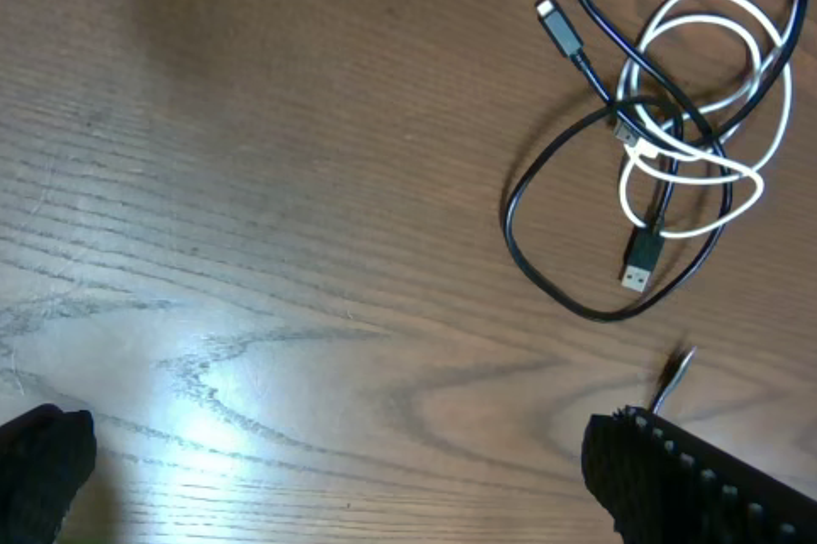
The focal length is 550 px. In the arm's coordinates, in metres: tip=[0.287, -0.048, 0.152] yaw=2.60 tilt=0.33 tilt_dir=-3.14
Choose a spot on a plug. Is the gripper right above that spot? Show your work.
Plug: pixel (646, 243)
Where the gripper would land: (238, 220)
Gap right in the picture ≈ 0.220 m
Gap up in the picture ≈ -0.024 m
Picture right, in the arm's axes = (cos(yaw), sin(yaw)) = (cos(2.60), sin(2.60)) = (-0.857, 0.516)
Picture up, in the arm's axes = (-sin(yaw), cos(yaw)) = (-0.516, -0.857)
Move = gap right × picture right + gap up × picture up = 0.220 × (-0.857, 0.516) + (-0.024) × (-0.516, -0.857) = (-0.176, 0.134) m
New position = tip + move = (0.287, -0.048) + (-0.176, 0.134) = (0.111, 0.086) m
Length of the move = √((-0.176)² + 0.134²) = 0.221 m
Lined up (within 0.02 m)? 0.221 ≥ 0.02, so no
